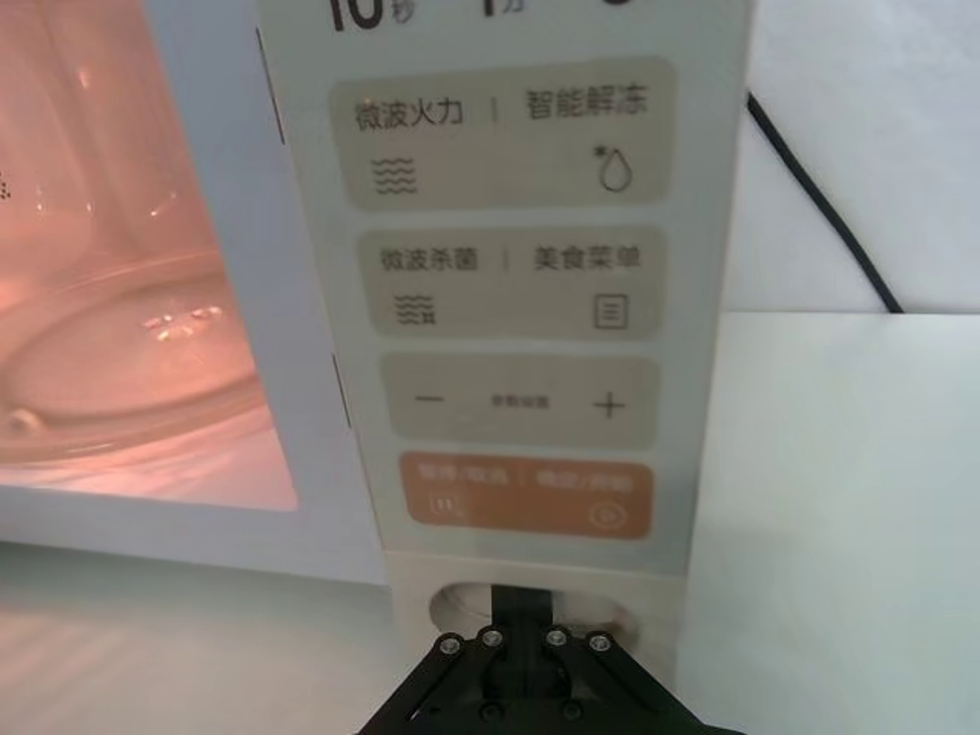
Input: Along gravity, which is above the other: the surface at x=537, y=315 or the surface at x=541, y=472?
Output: It's the surface at x=537, y=315.
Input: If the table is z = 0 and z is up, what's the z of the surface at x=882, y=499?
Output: It's 0.0 cm up.
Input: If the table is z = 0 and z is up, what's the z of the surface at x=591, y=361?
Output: Its height is 12.8 cm.
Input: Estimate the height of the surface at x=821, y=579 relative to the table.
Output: It's 0.0 cm up.
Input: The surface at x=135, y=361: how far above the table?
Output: It's 4.8 cm up.
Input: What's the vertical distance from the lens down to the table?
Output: It's 19.0 cm up.
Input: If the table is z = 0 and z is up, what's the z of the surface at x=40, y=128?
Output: It's 14.2 cm up.
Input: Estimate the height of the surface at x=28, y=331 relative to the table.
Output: It's 4.8 cm up.
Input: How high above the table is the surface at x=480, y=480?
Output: It's 9.5 cm up.
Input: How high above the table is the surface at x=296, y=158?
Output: It's 16.9 cm up.
